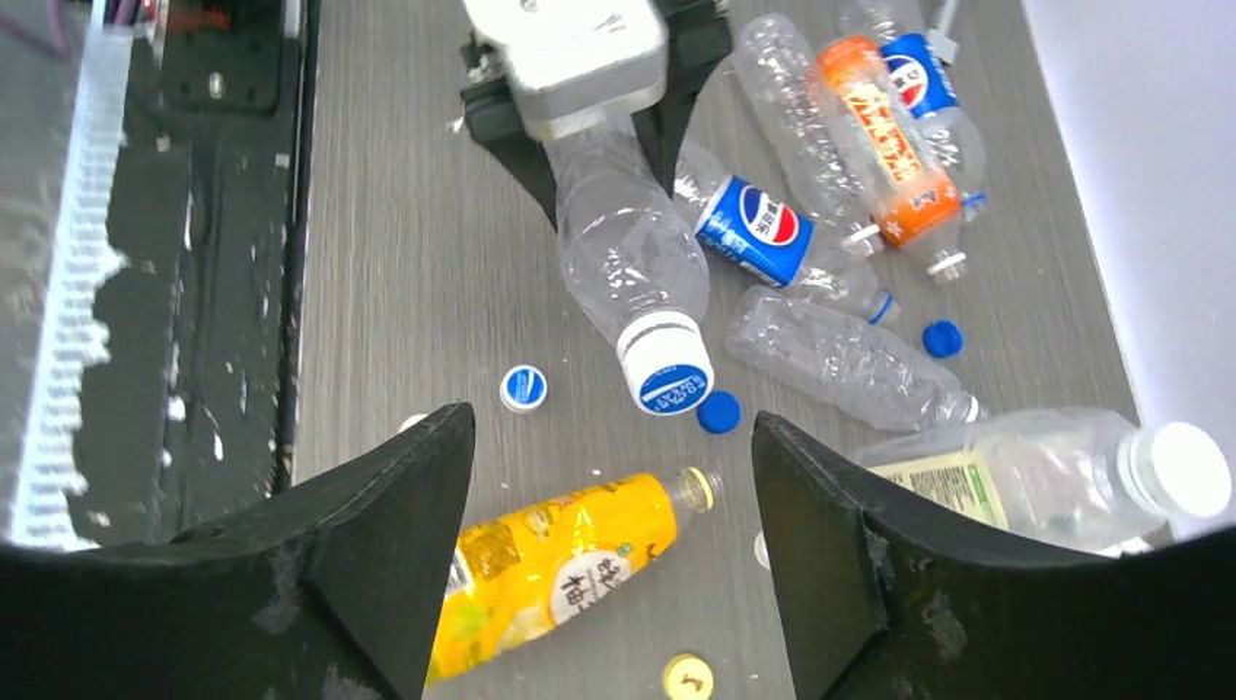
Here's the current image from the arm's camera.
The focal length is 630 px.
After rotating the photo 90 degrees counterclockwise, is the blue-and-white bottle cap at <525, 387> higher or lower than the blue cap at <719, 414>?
Lower

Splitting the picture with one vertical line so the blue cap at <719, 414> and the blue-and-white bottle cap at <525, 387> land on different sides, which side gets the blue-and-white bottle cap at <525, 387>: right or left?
Left

